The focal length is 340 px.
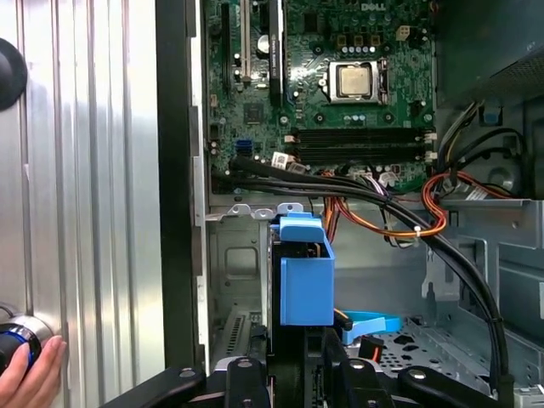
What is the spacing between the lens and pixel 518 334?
0.814ft

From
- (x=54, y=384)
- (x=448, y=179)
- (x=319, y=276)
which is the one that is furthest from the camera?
(x=54, y=384)

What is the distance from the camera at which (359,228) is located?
1.257ft

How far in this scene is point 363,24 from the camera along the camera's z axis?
1.189 feet

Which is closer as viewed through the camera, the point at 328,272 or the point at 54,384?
the point at 328,272

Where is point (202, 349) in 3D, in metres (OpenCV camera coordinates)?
(-0.045, 0.091, 0.216)

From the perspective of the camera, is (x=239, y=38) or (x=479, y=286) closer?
(x=479, y=286)

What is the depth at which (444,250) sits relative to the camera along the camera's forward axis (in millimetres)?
282

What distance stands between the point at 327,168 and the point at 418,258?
0.150 m

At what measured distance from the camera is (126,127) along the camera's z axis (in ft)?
1.243

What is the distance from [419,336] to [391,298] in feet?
0.171

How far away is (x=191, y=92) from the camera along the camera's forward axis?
21.2 centimetres

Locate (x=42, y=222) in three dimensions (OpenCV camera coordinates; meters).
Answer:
(-0.261, 0.016, 0.379)

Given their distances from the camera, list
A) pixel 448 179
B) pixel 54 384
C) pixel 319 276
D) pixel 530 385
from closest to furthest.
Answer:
pixel 319 276 → pixel 530 385 → pixel 448 179 → pixel 54 384

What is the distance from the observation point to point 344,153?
0.358 m

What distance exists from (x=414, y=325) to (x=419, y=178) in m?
0.162

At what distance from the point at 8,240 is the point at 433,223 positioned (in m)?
0.466

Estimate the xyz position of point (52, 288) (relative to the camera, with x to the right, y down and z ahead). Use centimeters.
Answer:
(-25.2, 9.2, 38.0)

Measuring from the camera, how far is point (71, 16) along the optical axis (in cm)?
37.8

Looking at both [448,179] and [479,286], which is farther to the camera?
[448,179]

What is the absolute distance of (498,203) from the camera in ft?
0.849

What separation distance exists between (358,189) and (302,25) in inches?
7.71
